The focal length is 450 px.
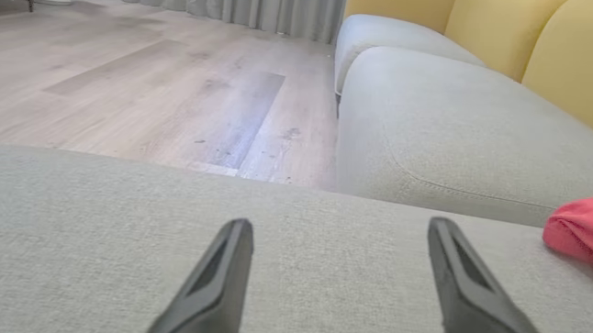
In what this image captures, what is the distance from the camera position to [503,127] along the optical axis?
2.448ft

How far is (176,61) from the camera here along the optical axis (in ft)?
7.23

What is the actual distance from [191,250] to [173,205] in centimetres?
6.4

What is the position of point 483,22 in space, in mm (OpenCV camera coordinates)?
(835, -645, 1986)

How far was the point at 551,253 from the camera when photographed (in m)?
0.35

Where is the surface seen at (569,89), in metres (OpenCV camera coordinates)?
(0.771, -0.220, 1.218)

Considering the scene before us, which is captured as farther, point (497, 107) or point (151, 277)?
point (497, 107)

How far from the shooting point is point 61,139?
48.98 inches

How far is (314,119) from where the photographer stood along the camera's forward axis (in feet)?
5.85

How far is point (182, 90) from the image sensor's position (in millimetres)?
1826

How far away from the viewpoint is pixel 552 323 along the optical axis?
262 millimetres

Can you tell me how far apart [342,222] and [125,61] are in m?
1.91

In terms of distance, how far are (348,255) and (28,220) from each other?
0.21 m

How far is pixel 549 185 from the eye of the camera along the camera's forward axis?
1.956 ft

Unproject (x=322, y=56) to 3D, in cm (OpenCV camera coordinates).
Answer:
(17.5, -71.5, 298.8)

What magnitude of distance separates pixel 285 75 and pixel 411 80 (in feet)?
4.51

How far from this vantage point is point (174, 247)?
0.29 meters

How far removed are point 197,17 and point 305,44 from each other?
2.710 feet

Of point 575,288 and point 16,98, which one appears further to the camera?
point 16,98

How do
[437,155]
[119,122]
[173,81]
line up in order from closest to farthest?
[437,155], [119,122], [173,81]

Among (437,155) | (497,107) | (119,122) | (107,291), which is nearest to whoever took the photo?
(107,291)

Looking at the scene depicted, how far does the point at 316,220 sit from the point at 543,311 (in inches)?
6.75
